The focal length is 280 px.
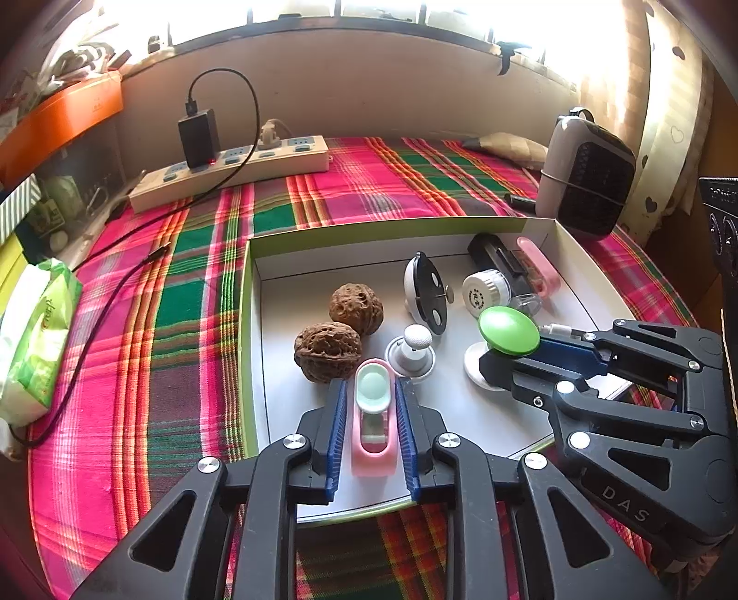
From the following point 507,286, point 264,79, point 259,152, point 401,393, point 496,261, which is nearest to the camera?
point 401,393

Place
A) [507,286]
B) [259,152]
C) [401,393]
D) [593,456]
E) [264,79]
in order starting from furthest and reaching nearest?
[264,79]
[259,152]
[507,286]
[401,393]
[593,456]

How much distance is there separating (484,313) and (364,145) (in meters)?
0.342

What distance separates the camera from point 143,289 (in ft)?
0.547

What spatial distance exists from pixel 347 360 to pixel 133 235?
0.277m

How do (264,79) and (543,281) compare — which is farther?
(264,79)

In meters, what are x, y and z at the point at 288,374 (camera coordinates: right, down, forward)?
(-0.040, 0.030, 0.136)

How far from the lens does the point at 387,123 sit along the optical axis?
0.404 metres

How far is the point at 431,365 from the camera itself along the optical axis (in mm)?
132

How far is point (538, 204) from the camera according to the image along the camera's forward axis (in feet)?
0.801

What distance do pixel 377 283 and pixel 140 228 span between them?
263mm

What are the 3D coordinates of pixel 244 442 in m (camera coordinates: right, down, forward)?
(-0.042, 0.043, 0.083)

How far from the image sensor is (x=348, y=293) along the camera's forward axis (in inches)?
5.55

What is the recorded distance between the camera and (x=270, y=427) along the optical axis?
118 millimetres

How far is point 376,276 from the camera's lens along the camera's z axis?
182 mm

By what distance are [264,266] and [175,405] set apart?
0.098 m

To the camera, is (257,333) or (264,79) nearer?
(257,333)

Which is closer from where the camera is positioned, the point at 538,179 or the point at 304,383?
the point at 304,383

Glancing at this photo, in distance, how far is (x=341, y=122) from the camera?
38.9cm

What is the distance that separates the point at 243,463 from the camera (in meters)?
0.070

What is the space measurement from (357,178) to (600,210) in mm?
270

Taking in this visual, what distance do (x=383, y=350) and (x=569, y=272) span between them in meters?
0.171

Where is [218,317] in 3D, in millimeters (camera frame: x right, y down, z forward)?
(-92, 2, 157)
